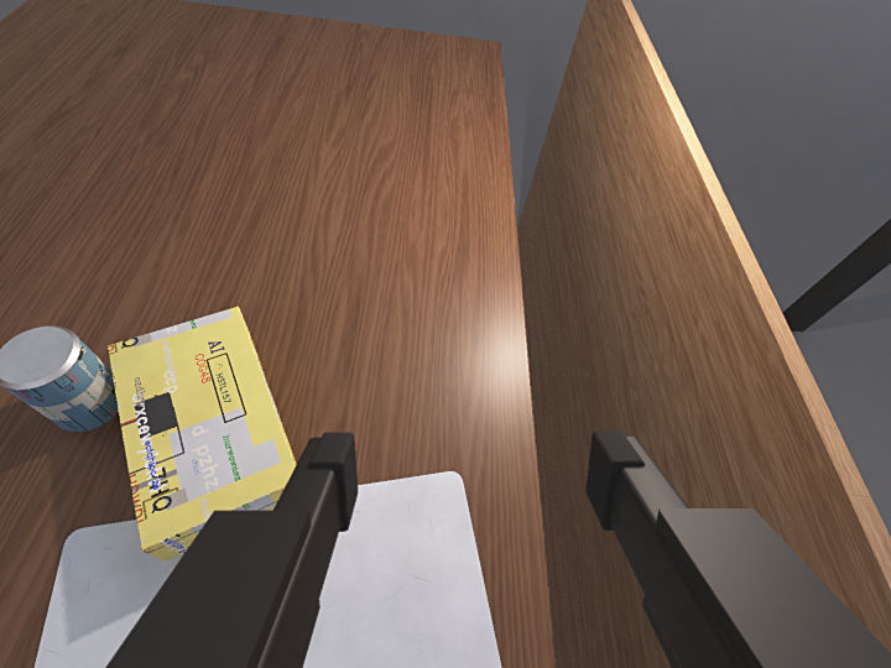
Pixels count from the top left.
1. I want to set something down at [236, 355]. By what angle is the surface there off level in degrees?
0°
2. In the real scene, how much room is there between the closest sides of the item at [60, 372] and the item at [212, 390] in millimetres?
7 mm
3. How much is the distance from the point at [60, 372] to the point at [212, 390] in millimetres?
134 mm
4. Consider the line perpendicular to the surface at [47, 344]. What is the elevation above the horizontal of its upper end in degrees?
90°
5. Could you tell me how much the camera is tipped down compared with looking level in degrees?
55°
